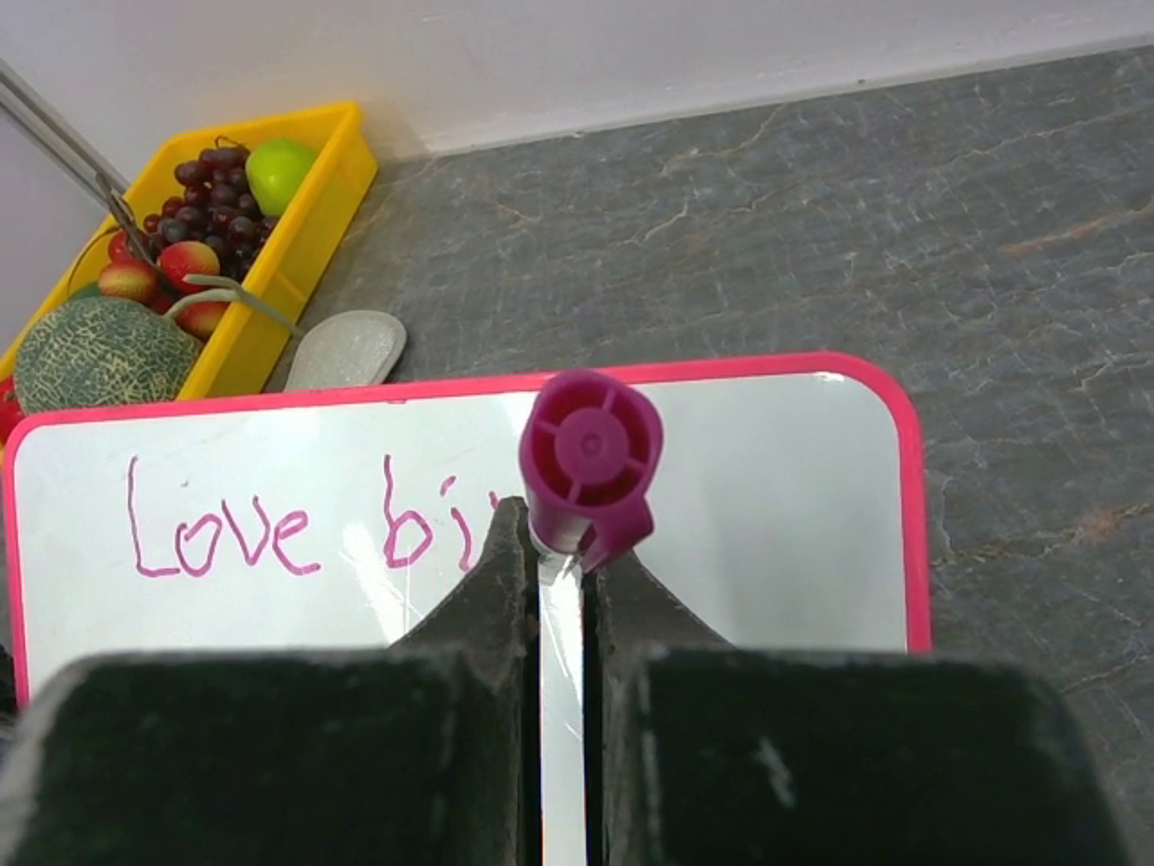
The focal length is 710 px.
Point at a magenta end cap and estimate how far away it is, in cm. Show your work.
Location: (590, 441)
Opposite edges: (519, 463), (652, 477)
Apparent size = √((652 - 519)² + (477 - 463)²) = 134 px
Real size ≈ 1.2 cm
Distance from the camera = focal length × real size / apparent size = 710 × 1.2 / 134 = 6.4 cm
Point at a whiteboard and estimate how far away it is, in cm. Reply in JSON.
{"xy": [274, 522], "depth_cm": 25.2}
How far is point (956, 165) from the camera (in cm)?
43.6
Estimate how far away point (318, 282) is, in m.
0.590
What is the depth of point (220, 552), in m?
0.259
